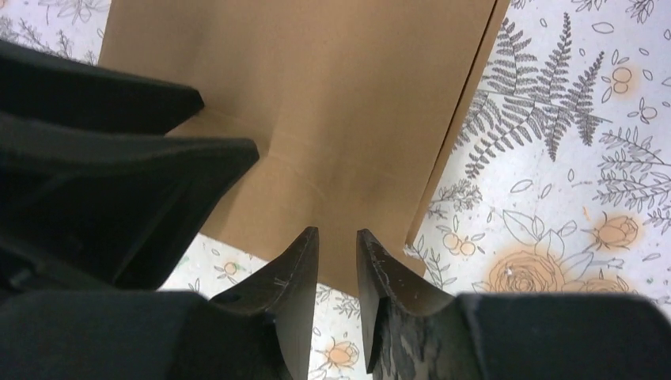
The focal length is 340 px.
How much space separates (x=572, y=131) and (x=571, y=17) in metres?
0.061

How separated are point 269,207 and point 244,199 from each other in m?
0.015

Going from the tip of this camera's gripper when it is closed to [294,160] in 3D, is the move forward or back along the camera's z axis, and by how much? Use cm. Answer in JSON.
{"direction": "forward", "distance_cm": 2.6}

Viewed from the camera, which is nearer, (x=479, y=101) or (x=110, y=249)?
(x=110, y=249)

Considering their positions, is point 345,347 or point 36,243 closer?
point 36,243

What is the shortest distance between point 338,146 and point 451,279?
0.104m

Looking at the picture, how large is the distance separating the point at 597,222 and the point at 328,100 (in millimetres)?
161

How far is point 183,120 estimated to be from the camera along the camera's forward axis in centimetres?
17.6

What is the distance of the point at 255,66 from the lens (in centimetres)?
17.6

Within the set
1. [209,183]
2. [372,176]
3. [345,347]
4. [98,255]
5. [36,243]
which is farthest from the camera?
[345,347]

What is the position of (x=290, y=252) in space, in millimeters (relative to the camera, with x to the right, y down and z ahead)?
(-16, 19, 111)

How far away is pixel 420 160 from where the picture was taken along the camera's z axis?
166 millimetres

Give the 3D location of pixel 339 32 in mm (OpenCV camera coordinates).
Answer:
(0, -80, 169)

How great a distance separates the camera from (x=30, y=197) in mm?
82

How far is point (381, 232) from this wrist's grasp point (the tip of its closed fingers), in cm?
2.9

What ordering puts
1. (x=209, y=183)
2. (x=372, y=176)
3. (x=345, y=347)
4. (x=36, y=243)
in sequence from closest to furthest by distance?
(x=36, y=243), (x=209, y=183), (x=372, y=176), (x=345, y=347)

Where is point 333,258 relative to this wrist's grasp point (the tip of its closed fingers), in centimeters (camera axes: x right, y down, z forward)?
(-0.2, 1.4, 2.2)

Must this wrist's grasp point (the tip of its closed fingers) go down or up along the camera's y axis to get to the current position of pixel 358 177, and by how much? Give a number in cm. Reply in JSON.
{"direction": "up", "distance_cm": 2.6}

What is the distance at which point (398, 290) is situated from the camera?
0.081m

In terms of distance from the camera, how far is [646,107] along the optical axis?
0.179 meters

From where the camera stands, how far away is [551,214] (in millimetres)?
190

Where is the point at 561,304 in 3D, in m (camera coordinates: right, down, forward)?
(0.022, 0.011, 0.033)

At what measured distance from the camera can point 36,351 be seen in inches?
1.20

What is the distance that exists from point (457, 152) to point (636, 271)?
0.116 metres

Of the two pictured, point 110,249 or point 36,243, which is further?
point 110,249

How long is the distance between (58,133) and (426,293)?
0.333ft

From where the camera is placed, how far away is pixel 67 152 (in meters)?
0.084
